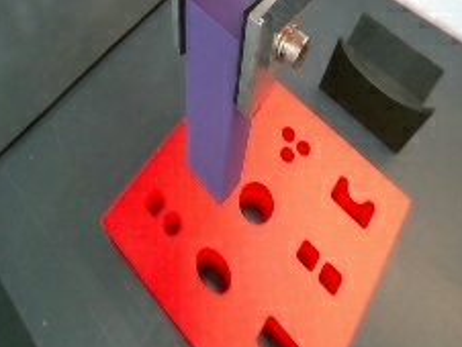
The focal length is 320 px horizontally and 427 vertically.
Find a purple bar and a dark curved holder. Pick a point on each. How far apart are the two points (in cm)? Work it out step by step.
Purple bar: pixel (215, 131), depth ~ 17.3 cm
Dark curved holder: pixel (395, 105), depth ~ 37.3 cm
Difference in the image plane ~ 22.2 cm
Depth difference = 37.3 - 17.3 = 20.0 cm
Total distance = sqrt(difference in the image plane**2 + depth difference**2) = sqrt(22.2**2 + 20.0**2) = 29.9 cm
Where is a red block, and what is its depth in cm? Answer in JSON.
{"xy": [272, 284], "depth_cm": 29.7}
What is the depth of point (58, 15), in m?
0.41
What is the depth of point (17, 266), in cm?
34.7
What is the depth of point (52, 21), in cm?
41.2
